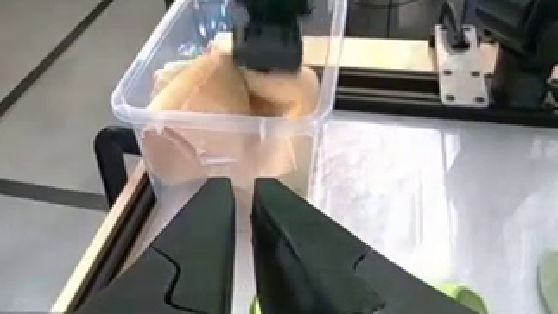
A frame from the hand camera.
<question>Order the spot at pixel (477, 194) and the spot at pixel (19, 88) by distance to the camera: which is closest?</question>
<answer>spot at pixel (477, 194)</answer>
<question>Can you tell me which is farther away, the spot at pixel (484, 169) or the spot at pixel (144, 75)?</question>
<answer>spot at pixel (484, 169)</answer>
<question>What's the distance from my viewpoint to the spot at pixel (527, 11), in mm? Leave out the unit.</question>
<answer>573</answer>
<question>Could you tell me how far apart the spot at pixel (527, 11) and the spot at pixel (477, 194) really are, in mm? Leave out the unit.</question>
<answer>185</answer>
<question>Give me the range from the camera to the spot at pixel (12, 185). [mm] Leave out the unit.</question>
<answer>1944</answer>
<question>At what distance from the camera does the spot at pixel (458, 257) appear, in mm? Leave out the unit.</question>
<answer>528</answer>
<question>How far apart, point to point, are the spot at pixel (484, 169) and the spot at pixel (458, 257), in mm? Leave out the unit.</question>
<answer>126</answer>
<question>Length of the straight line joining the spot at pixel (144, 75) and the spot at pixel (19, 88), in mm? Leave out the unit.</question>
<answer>2243</answer>
